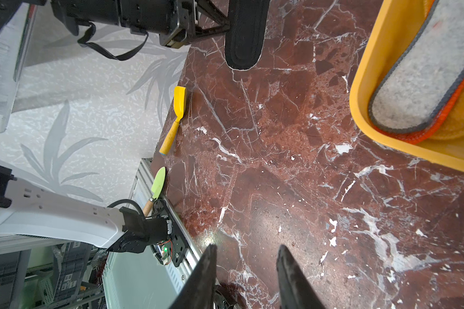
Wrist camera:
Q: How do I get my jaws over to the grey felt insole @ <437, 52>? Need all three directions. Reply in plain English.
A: Looks like 7.8 in to the right, 3.5 in up and 5.8 in forward.
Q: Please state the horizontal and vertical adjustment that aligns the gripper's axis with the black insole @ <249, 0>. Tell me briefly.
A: Shift 0.2 in to the right and 6.2 in up.
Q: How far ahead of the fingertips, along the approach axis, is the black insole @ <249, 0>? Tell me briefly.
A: 11.8 in ahead.
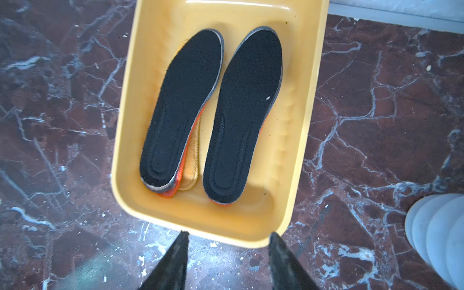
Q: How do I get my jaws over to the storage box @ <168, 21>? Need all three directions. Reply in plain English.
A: Looks like 4.0 in to the left, 5.5 in up and 10.7 in forward.
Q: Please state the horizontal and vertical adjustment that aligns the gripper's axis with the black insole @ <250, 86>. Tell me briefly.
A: Shift 1.3 in to the right and 2.2 in up.
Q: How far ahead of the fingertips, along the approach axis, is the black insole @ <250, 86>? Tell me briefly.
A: 7.3 in ahead.
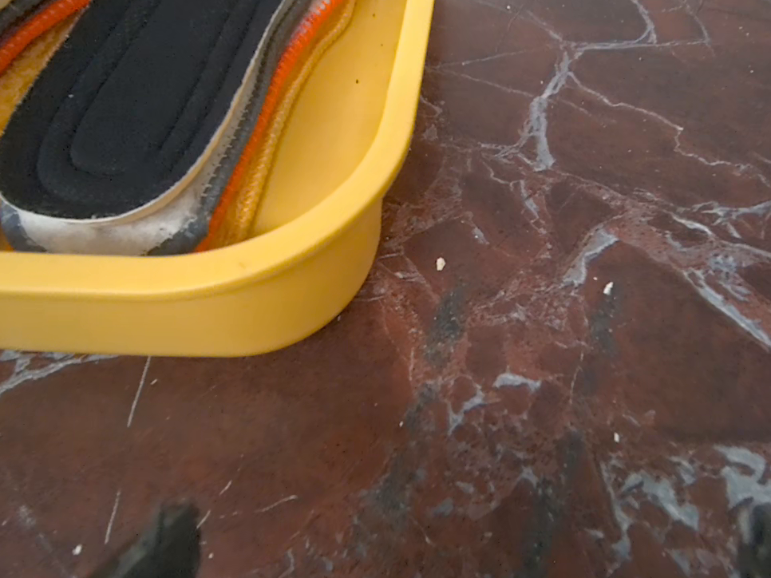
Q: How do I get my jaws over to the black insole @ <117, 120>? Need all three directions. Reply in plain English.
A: Looks like 4.4 in to the left, 1.5 in up and 4.1 in forward.
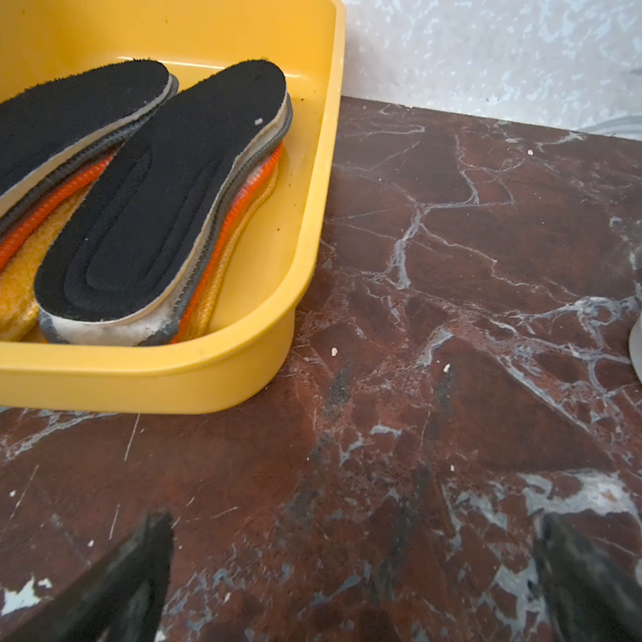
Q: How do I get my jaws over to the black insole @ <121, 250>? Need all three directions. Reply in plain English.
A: Looks like 4.4 in to the left, 1.5 in up and 4.2 in forward.
